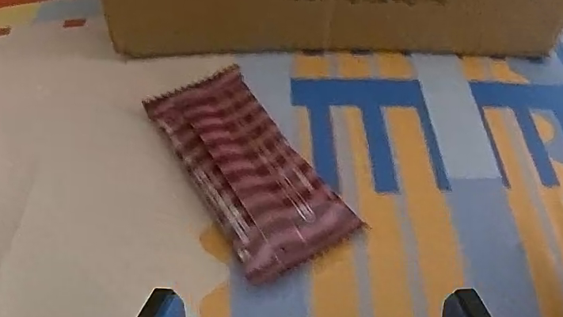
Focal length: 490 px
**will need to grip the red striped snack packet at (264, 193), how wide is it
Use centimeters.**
roughly 3.9cm

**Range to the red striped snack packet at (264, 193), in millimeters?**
About 177mm from the camera.

